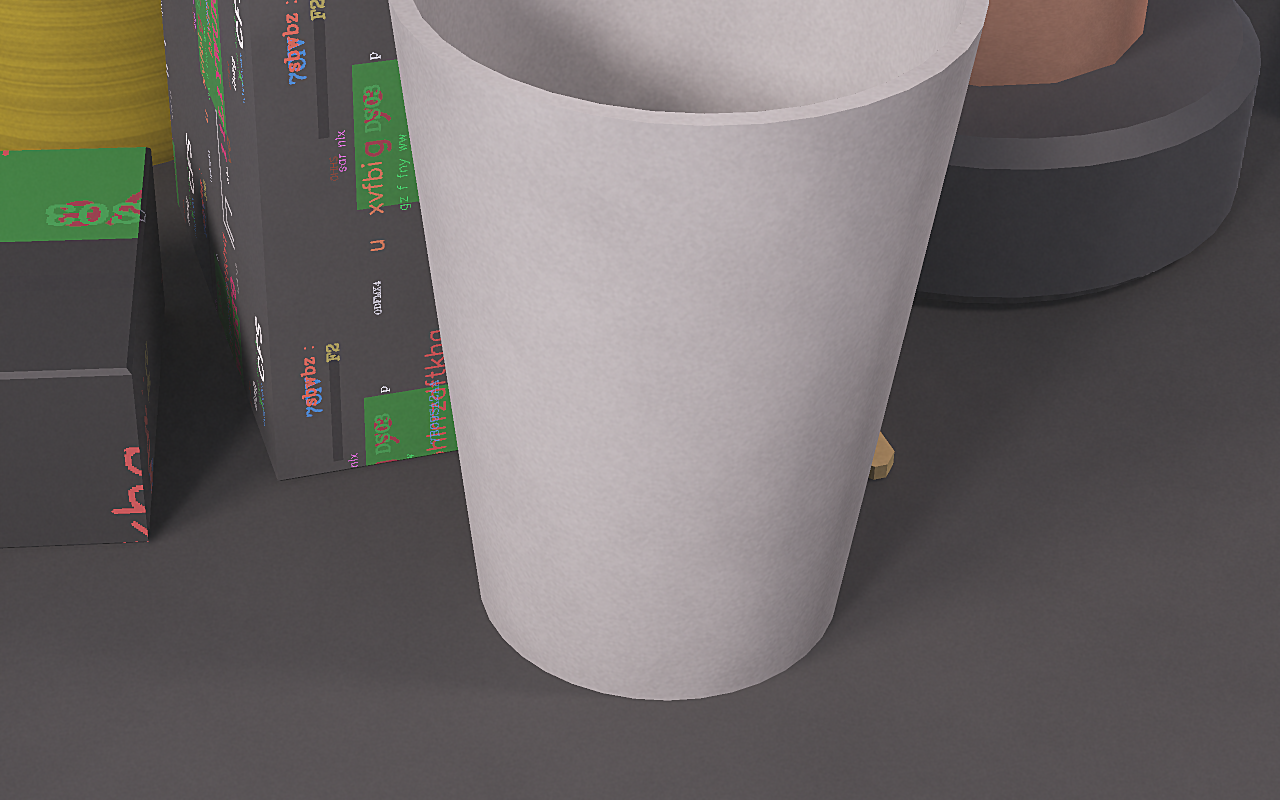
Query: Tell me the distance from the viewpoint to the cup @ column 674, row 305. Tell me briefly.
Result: I'd estimate 337 mm.
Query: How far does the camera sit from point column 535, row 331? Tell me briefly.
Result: The depth is 348 mm.
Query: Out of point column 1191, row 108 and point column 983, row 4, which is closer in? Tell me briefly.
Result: Point column 983, row 4 is closer.
